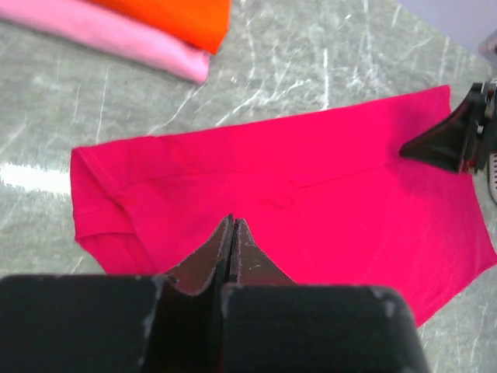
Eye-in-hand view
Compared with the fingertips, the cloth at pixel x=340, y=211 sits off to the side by 13.3 centimeters right.
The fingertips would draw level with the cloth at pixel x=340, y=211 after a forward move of 16.4 centimeters.
